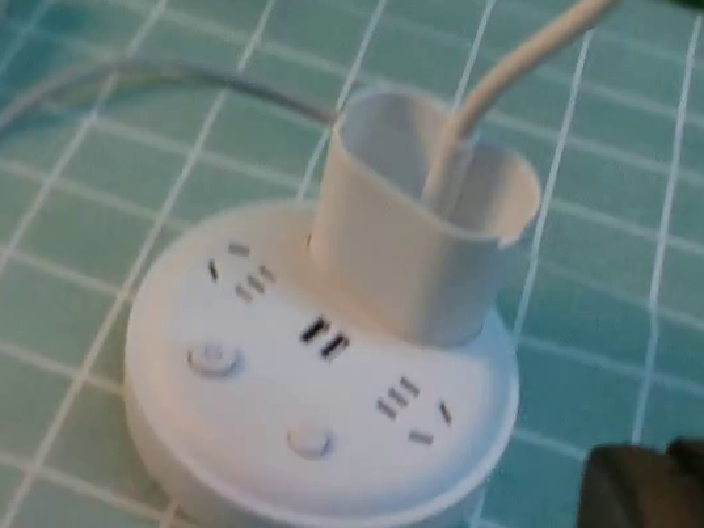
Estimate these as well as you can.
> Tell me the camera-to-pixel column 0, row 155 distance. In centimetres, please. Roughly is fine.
47
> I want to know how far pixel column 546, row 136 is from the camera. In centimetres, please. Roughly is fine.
53
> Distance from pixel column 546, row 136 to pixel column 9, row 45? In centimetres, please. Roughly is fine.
24
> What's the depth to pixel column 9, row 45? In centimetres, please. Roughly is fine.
50
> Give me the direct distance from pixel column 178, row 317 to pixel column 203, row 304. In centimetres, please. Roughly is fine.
1
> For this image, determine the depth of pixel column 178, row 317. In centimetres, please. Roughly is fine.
40
